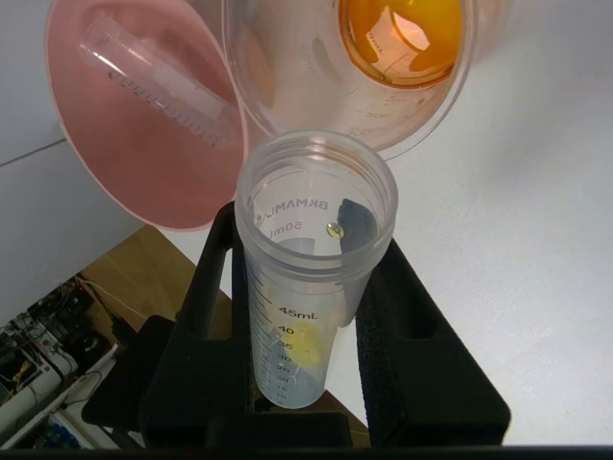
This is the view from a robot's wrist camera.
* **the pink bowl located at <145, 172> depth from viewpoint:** 11.2 in
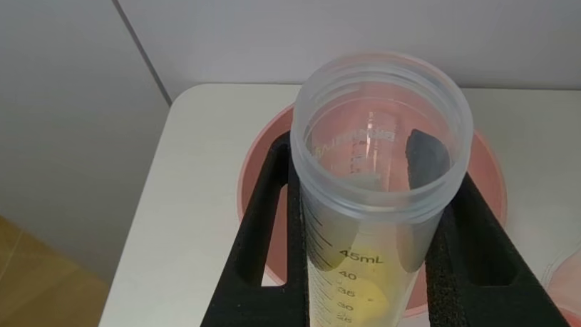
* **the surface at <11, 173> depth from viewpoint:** 24.7 in
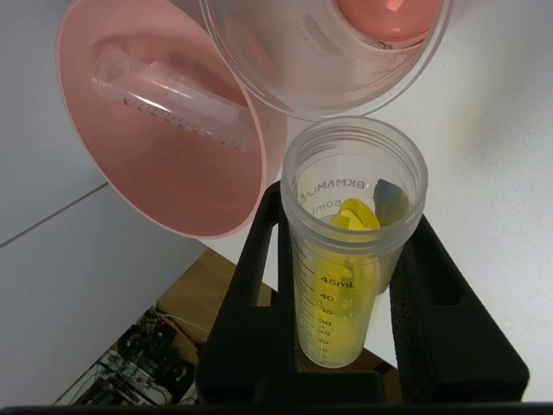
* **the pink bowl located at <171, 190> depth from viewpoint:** 11.0 in
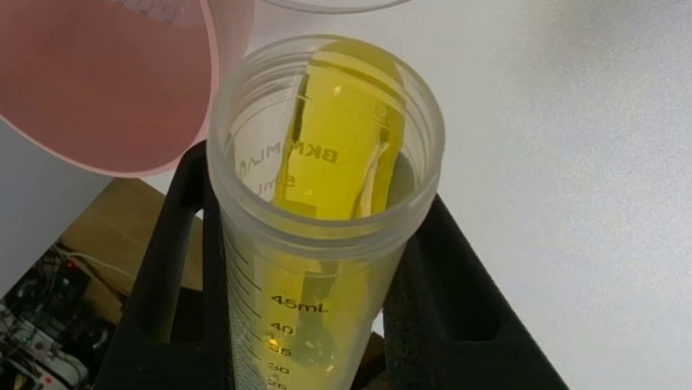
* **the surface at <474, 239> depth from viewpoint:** 11.6 in
